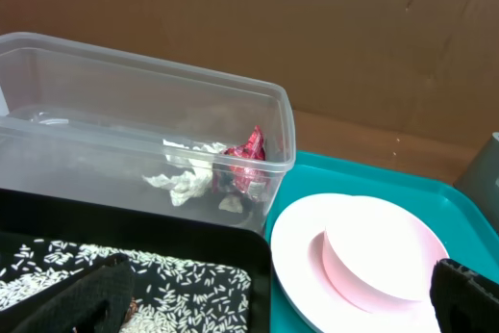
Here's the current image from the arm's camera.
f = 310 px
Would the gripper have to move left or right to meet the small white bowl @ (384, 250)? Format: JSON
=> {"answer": "right"}
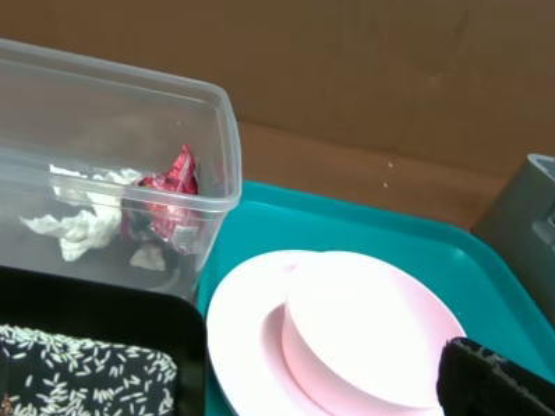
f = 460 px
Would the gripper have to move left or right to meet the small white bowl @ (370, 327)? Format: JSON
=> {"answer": "right"}
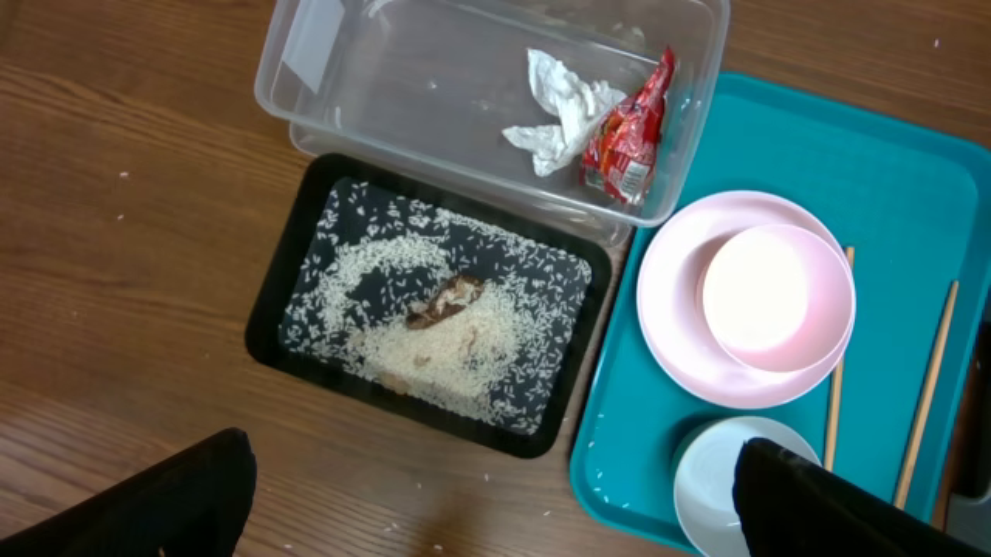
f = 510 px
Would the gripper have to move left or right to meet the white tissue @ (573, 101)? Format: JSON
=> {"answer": "right"}
